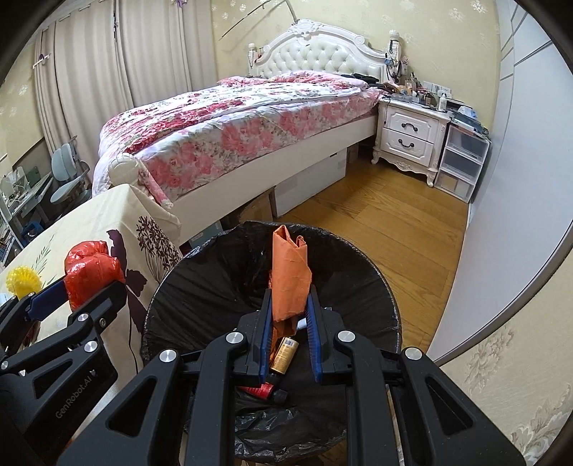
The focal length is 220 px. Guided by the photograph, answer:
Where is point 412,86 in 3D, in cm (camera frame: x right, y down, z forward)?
(97.7, -122.4, 121.9)

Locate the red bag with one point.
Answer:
(90, 272)

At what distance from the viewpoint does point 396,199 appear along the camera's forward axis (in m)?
1.262

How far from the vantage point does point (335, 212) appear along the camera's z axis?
1202 millimetres

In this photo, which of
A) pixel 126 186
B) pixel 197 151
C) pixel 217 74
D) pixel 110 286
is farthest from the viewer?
pixel 217 74

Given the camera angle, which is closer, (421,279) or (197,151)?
(197,151)

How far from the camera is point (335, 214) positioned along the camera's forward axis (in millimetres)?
1185

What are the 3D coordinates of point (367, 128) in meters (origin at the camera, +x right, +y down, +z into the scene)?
(0.557, -0.802, 1.350)

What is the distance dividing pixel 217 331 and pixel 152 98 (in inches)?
118.29

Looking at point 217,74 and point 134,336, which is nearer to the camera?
point 134,336

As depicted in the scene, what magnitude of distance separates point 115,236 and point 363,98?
1.450 metres

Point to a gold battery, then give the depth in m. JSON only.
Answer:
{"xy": [285, 355], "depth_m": 0.245}

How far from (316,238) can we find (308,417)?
0.206 metres

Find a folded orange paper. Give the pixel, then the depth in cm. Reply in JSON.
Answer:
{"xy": [290, 272], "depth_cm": 11.2}

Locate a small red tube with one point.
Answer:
(261,391)

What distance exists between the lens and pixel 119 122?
116.4 cm

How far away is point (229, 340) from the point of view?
7.4 cm

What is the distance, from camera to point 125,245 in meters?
0.218

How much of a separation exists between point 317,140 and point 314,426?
3.657ft

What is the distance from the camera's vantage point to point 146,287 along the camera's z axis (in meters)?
0.248

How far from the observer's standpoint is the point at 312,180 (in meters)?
1.223
